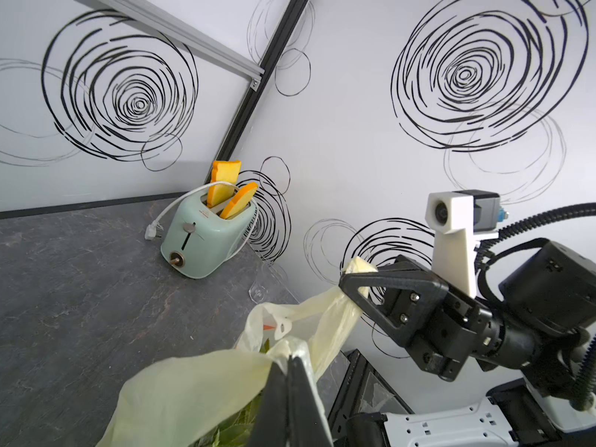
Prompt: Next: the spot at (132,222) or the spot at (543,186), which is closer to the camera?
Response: The spot at (543,186).

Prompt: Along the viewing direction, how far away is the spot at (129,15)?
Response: About 15.9 inches.

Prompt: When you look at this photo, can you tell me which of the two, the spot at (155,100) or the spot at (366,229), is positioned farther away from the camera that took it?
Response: The spot at (366,229).

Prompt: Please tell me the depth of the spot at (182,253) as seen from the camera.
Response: About 21.9 inches.

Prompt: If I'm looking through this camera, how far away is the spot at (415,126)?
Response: About 24.3 inches.

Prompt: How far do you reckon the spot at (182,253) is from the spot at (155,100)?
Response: About 13.8 inches.

